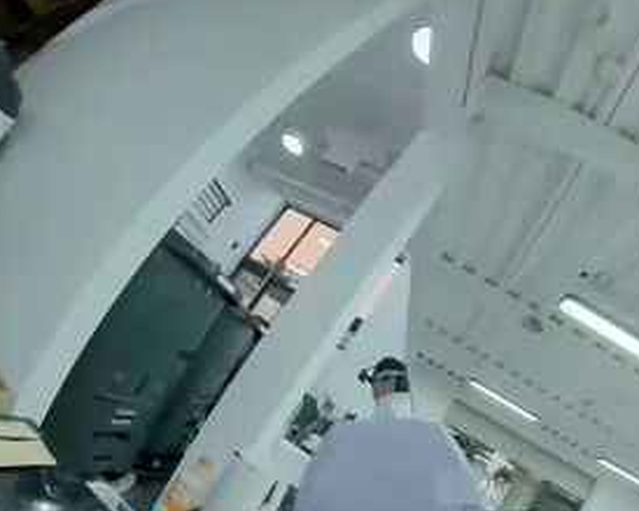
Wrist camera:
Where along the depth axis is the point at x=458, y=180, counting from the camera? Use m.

2.42

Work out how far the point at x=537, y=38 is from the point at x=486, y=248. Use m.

1.72

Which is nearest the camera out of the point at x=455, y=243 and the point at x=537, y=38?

point at x=537, y=38

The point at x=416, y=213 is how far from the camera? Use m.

1.73

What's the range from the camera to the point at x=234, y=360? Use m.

1.94

